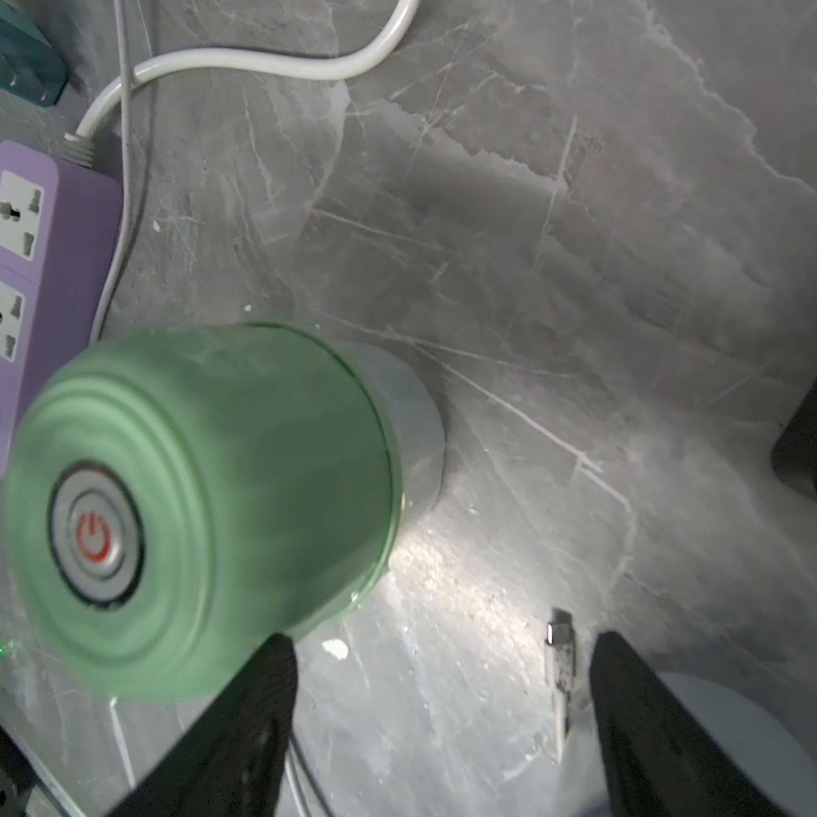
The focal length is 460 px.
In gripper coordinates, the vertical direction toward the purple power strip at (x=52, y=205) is up.
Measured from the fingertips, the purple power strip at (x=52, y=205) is 10 inches away.
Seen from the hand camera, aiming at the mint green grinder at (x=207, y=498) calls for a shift up.
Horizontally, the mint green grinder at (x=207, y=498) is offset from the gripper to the left.
